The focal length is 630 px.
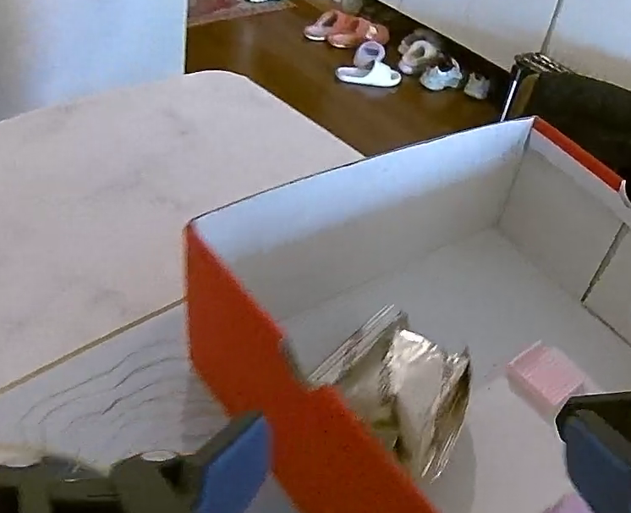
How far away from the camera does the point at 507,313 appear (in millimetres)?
440

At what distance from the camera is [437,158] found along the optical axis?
16.09 inches

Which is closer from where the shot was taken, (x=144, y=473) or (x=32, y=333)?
(x=144, y=473)

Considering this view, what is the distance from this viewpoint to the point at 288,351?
0.269 m

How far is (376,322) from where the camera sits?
35.8 centimetres

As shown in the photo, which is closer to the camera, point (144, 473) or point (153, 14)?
point (144, 473)

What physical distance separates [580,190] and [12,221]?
0.426 m

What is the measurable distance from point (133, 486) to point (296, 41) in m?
2.556

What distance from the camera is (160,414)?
0.355m

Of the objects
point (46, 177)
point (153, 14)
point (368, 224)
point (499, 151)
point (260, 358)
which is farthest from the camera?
point (153, 14)

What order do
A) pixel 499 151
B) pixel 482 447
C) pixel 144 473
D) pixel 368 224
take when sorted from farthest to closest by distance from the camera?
pixel 499 151
pixel 368 224
pixel 482 447
pixel 144 473

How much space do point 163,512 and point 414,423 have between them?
259mm

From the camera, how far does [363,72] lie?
227.3cm

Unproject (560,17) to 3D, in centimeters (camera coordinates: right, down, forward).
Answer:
(76.8, -78.6, 185.1)

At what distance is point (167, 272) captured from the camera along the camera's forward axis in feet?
1.435

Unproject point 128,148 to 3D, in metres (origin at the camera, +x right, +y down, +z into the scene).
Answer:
(-0.165, -0.094, 0.538)

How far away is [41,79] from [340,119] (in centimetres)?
111.5

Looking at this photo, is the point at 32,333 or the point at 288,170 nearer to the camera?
the point at 32,333

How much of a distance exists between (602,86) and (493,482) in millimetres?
553

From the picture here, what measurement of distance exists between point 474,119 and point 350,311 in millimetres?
1932

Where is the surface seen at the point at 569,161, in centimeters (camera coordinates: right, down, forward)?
(18.0, -6.9, 42.6)

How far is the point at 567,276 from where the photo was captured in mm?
460

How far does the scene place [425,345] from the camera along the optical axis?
1.154 feet
